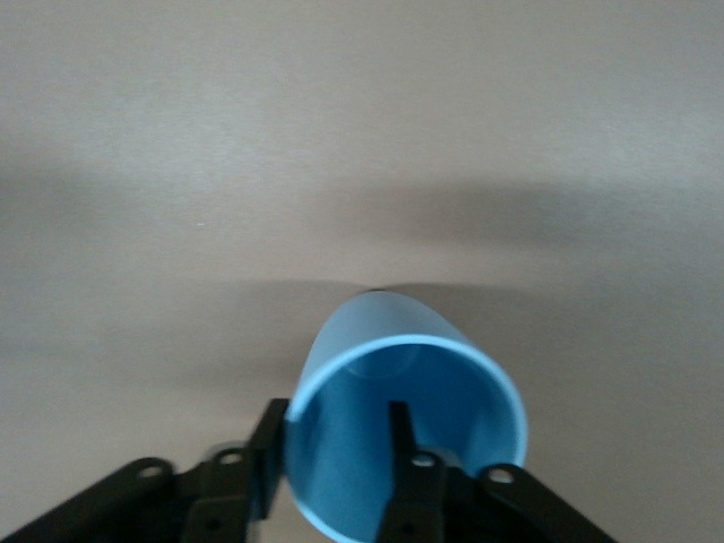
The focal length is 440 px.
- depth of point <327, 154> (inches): 8.7
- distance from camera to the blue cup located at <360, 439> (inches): 7.7
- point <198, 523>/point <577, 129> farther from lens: point <577, 129>
